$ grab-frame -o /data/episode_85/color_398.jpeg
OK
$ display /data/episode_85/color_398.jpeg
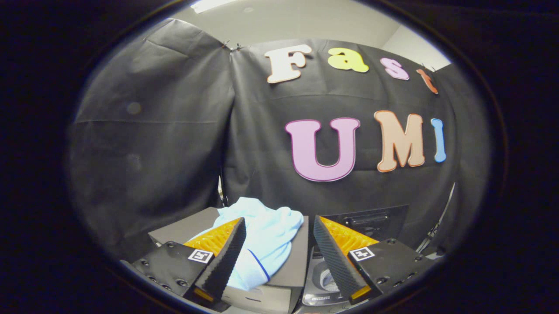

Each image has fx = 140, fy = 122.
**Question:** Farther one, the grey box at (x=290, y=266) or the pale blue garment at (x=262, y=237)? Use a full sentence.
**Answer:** Of the pair the grey box at (x=290, y=266) and the pale blue garment at (x=262, y=237), the one farther out is the pale blue garment.

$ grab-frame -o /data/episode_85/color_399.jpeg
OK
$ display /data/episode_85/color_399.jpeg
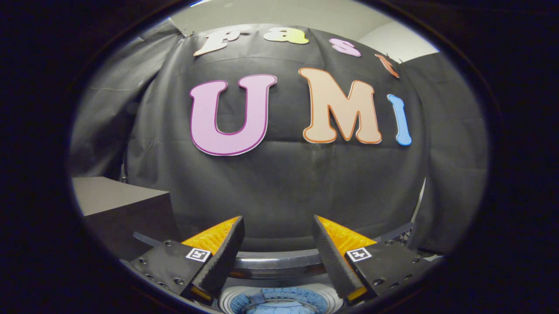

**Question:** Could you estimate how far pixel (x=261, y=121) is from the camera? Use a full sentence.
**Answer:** From where the picture was taken, pixel (x=261, y=121) is about 37.8 centimeters away.

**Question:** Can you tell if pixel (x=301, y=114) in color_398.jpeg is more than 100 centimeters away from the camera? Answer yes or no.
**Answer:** no

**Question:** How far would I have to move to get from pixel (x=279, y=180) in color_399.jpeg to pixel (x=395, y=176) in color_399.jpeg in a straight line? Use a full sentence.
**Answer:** Pixel (x=279, y=180) in color_399.jpeg and pixel (x=395, y=176) in color_399.jpeg are 47.2 centimeters apart.

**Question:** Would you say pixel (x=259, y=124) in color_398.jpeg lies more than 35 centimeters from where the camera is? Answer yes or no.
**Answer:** yes

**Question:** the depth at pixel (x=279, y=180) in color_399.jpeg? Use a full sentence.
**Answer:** Seen from the camera, pixel (x=279, y=180) in color_399.jpeg lies at a depth of 39.6 centimeters.

